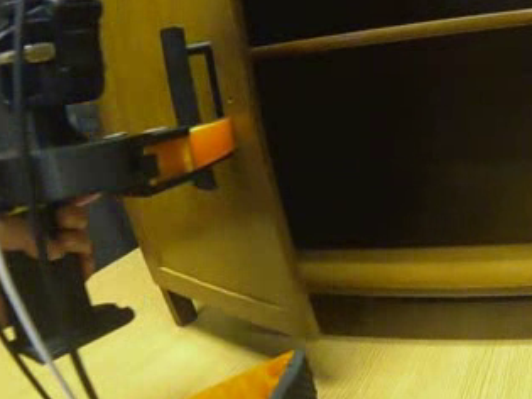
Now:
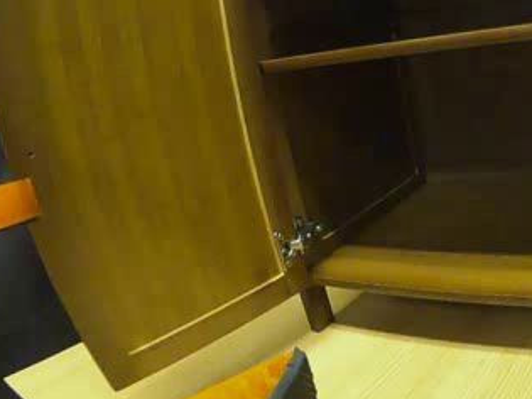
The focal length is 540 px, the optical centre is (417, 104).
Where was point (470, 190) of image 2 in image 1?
[318, 190]
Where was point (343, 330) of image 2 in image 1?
[203, 326]
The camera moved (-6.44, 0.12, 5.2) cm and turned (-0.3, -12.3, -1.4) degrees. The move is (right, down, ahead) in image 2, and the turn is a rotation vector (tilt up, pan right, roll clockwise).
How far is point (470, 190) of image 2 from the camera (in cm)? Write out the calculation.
Match in image 1: (318, 190)
Lens distortion: too large to triangulate
Depth ≈ 88.1 cm
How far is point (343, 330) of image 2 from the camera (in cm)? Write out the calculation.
Match in image 1: (203, 326)
Lens distortion: too large to triangulate
Depth ≈ 67.3 cm
